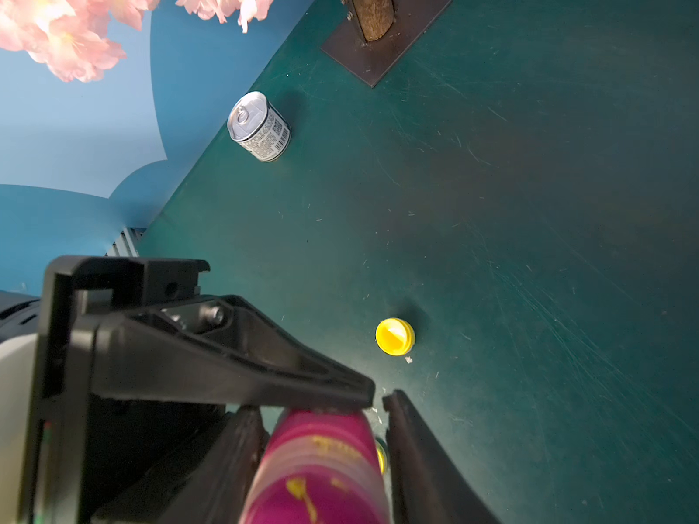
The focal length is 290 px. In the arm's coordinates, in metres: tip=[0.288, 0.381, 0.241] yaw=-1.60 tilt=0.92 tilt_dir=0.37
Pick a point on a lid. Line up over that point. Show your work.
Lid: pixel (316, 494)
Spot straight below the gripper: (428, 382)
Offset right in the picture: about 0.009 m (measured in the arm's xy plane; from this camera angle, the point appears left of the landing spot)
Offset up in the picture: about -0.014 m
Picture right, in the arm's axes = (cos(yaw), sin(yaw)) = (cos(-1.60), sin(-1.60)) = (-0.029, -1.000)
Picture up, in the arm's axes = (-sin(yaw), cos(yaw)) = (1.000, -0.029)
Move = offset right * picture right + offset up * picture up = 0.009 * (-0.029, -1.000) + (-0.014) * (1.000, -0.029) = (-0.014, -0.009) m
New position = tip + move = (0.288, 0.381) + (-0.014, -0.009) = (0.274, 0.372) m
Distance to move = sqrt((-0.014)^2 + (-0.009)^2) = 0.017 m
Already lined up (within 0.02 m)? 0.017 < 0.02, so yes
